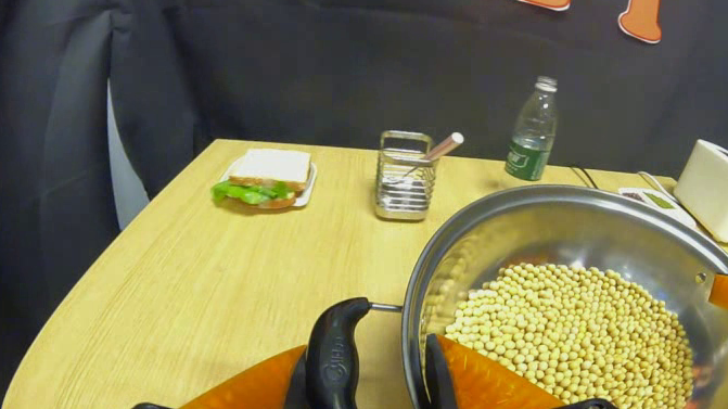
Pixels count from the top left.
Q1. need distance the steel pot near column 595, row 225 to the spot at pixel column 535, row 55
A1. ~55.9 centimeters

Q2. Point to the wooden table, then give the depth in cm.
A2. column 182, row 301, 30.3 centimeters

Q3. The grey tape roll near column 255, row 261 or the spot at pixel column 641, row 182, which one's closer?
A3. grey tape roll not visible

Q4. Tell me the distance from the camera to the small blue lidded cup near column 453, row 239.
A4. not in view

